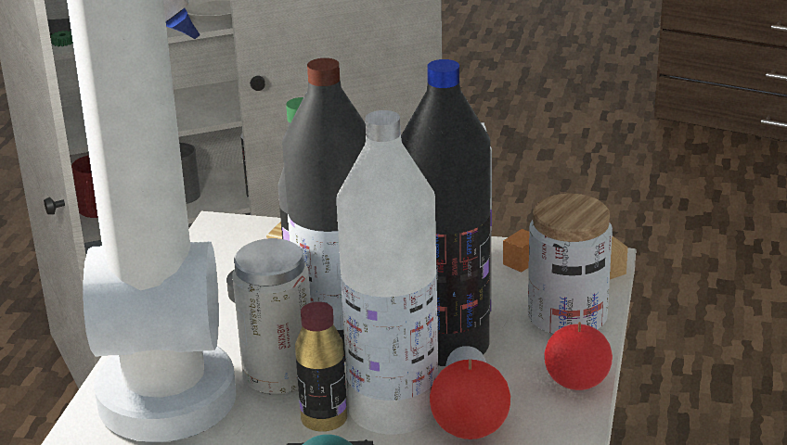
> So how far is the jar seen at column 270, row 311 from the block seen at column 517, row 250 (m)? A rough figure will do. Reply in plain English.
The block seen at column 517, row 250 lies at a distance from the jar seen at column 270, row 311 of about 0.3 metres.
> Estimate depth: the jar seen at column 270, row 311. In m, please. A rough figure will do. Reply in plain English.
The jar seen at column 270, row 311 lies at roughly 1.3 metres from the camera.
> How far into the scene is the bottle seen at column 320, row 369, counting from the camera (m)? A rough figure will do. Reply in plain English.
In this image, the depth of the bottle seen at column 320, row 369 is roughly 1.3 metres.
> Which has more distance from the camera: pixel column 242, row 253 or the block seen at column 517, row 250? Reply in plain English.
In this photo, of the block seen at column 517, row 250 and pixel column 242, row 253, the more distant one is the block seen at column 517, row 250.
> Depth of pixel column 221, row 255 from the viewer (m)? A rough figure will do. Reply in plain English.
The picture puts pixel column 221, row 255 at a depth of 1.6 metres.
> Identify whichever of pixel column 776, row 25 and pixel column 153, row 297 lies farther from the camera. Reply in plain English.
Looking at pixel column 776, row 25 and pixel column 153, row 297, the one further back is pixel column 776, row 25.
